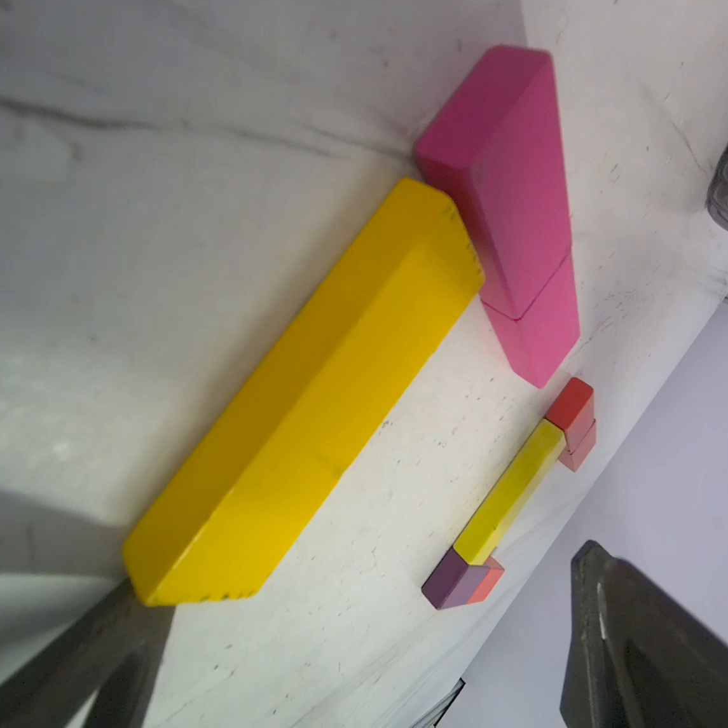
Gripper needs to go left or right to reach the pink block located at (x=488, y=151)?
right
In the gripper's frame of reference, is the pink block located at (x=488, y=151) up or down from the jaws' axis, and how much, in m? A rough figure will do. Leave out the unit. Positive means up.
0.08
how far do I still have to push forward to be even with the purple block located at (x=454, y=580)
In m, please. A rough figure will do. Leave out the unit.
0.09
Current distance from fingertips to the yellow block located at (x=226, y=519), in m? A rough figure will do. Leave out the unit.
0.04
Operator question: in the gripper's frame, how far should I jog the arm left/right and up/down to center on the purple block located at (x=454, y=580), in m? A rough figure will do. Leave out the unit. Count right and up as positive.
[0.03, -0.13]
